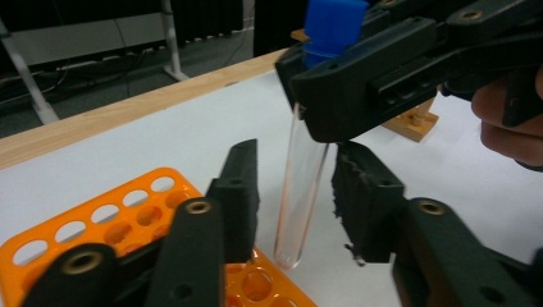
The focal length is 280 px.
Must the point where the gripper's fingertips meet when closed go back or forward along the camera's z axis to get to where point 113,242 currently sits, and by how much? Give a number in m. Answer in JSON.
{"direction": "forward", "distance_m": 0.076}

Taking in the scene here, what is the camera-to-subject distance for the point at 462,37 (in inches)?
2.94

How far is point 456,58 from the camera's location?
7.6 centimetres

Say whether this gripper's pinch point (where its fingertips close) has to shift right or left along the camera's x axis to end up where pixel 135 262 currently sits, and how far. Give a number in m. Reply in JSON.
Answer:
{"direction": "left", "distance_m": 0.042}

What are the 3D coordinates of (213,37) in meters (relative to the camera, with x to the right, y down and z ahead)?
(-0.519, -1.036, 2.465)

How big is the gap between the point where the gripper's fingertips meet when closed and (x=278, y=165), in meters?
0.209

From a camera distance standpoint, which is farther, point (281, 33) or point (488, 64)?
point (281, 33)

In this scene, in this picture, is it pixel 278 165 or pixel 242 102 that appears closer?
pixel 278 165

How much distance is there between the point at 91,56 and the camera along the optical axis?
184.0cm

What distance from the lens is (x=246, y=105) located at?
0.420 m

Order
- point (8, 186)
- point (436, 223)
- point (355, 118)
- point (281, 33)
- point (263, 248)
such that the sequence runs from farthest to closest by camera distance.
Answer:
point (281, 33) → point (8, 186) → point (263, 248) → point (355, 118) → point (436, 223)

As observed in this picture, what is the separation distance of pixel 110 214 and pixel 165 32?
1.684 m

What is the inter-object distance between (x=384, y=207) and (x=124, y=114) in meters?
0.430

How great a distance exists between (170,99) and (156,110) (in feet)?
0.129

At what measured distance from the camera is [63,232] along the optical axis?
23.8 cm

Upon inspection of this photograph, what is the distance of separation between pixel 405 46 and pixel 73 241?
0.215 metres

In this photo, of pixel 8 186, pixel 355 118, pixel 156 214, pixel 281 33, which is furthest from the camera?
pixel 281 33

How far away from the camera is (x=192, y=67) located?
200.2cm

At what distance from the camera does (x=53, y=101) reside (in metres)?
1.526

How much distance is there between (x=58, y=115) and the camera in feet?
4.688

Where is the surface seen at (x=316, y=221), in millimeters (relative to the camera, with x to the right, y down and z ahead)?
(43, 65, 265)

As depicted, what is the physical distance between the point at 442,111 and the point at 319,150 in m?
0.440

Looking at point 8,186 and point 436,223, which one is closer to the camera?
point 436,223

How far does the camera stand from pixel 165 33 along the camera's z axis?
1.667 metres

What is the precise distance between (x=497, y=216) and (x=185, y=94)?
458 mm

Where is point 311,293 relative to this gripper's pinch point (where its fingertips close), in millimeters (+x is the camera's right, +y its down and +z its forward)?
(21, 100, 99)

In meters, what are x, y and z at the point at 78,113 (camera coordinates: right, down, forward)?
(-1.023, -0.218, 1.465)
